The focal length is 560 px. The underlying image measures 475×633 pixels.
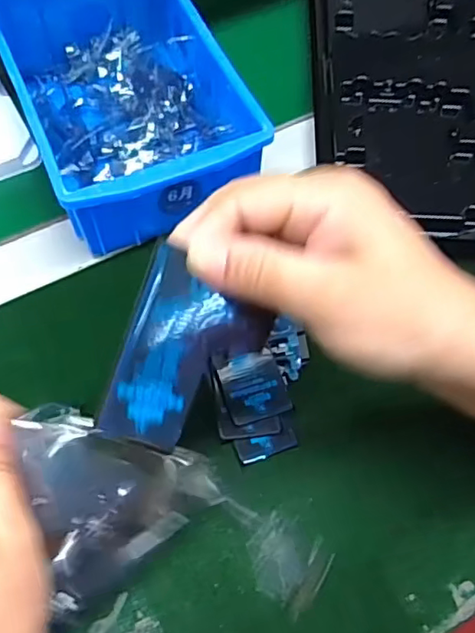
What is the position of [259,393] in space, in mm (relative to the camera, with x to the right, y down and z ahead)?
(13, 45, 321)

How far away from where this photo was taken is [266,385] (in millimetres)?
324

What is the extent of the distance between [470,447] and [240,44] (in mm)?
396

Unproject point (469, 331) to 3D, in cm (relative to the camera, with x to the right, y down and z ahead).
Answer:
(8.5, 0.6, 20.5)

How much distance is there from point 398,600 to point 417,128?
330 millimetres

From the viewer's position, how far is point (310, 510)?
303mm

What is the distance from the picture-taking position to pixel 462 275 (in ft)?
0.702

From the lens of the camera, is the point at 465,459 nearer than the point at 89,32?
Yes

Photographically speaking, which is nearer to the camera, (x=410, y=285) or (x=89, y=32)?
(x=410, y=285)

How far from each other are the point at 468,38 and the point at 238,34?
0.192m

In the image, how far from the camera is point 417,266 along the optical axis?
0.663ft

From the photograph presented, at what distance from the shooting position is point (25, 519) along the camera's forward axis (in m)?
0.196

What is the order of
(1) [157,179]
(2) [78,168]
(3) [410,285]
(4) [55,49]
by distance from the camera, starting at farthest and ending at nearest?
1. (4) [55,49]
2. (2) [78,168]
3. (1) [157,179]
4. (3) [410,285]

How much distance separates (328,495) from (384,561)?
4.6 cm

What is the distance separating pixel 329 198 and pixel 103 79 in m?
0.316

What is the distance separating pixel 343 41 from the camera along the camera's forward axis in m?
0.495

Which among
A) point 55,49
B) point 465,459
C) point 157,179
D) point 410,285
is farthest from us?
point 55,49

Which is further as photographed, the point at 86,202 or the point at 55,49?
the point at 55,49

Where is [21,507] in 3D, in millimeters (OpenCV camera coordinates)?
(-78, 69, 198)

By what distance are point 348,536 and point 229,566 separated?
67 millimetres

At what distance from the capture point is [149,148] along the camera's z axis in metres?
0.409

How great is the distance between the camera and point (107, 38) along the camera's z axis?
456 millimetres

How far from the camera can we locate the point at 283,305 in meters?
0.201
